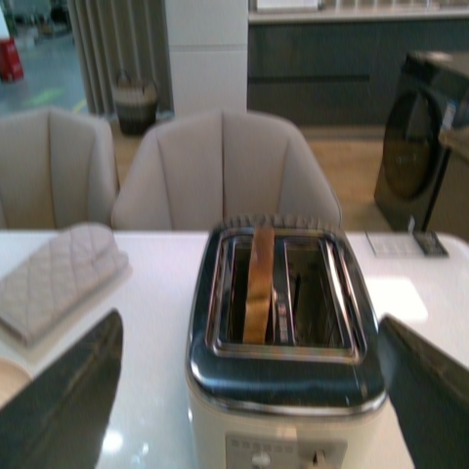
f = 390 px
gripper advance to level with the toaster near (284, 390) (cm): 10.1
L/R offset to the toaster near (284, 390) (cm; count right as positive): 3.8
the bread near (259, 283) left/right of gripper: right
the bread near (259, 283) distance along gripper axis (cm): 17.5
